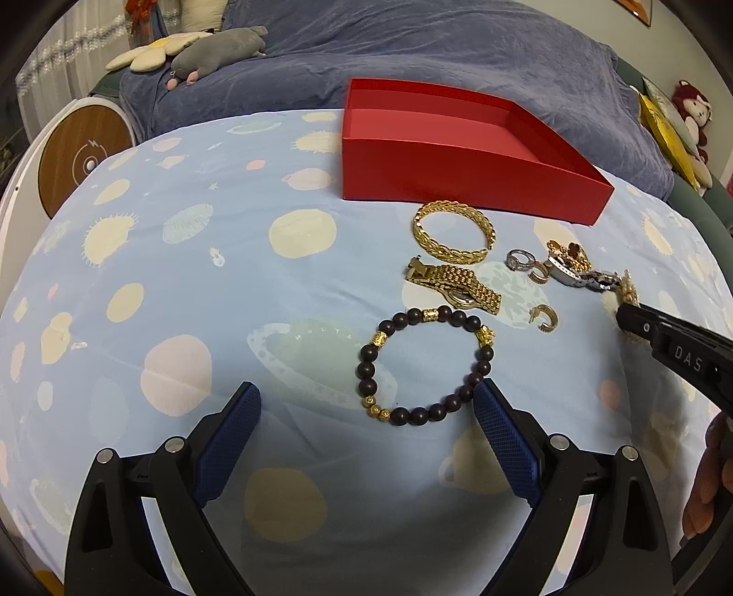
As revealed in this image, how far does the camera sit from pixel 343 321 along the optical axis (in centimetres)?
14.1

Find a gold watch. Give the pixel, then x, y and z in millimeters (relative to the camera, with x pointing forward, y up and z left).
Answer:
(454, 284), at (146, 12, -46)

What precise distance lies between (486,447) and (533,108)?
0.938 metres

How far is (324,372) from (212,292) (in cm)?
8.4

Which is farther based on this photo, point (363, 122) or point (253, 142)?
point (363, 122)

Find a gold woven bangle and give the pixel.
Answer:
(451, 234)

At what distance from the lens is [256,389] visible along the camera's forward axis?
0.111 m

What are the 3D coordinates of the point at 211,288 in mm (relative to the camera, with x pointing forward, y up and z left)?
(149, 12, 93)

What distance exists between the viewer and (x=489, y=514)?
0.292ft

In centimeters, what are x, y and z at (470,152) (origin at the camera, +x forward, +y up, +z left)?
(16.0, 10.3, -6.8)

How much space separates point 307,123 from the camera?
0.291 meters

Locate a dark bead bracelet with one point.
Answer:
(486,353)

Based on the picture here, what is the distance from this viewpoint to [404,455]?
105 millimetres

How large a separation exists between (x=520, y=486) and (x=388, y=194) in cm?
18.8

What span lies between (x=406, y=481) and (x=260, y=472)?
2.37 inches

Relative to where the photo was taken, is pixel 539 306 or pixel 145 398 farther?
pixel 539 306

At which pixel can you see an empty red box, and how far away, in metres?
(458, 174), 0.175 metres

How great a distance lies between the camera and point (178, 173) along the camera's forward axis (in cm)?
23.2

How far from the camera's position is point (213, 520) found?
0.082 meters

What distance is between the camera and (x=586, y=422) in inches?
4.31

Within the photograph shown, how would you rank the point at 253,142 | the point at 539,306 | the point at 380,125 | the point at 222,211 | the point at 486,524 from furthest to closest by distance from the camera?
1. the point at 380,125
2. the point at 253,142
3. the point at 222,211
4. the point at 539,306
5. the point at 486,524
